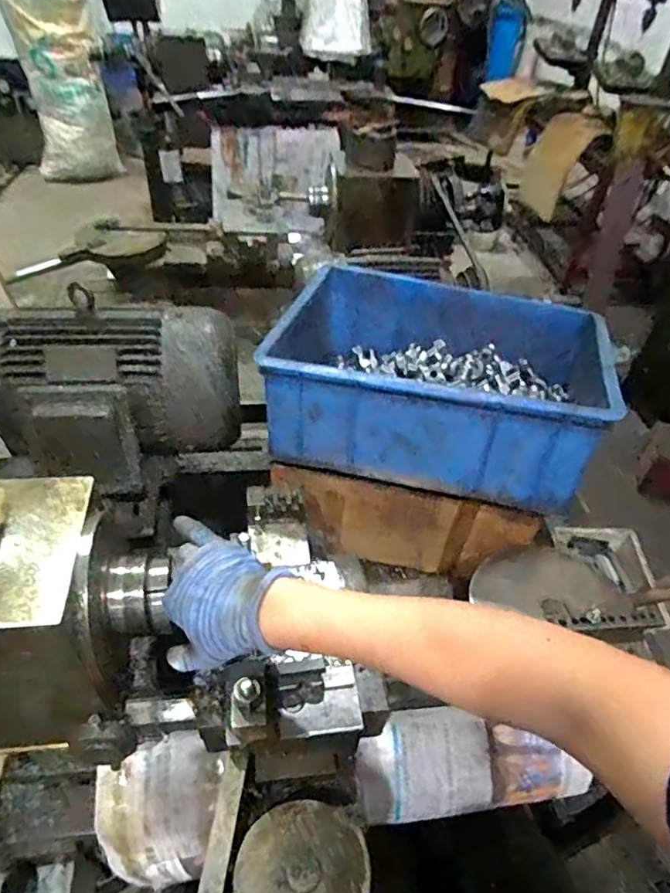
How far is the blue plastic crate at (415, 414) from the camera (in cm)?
73.6
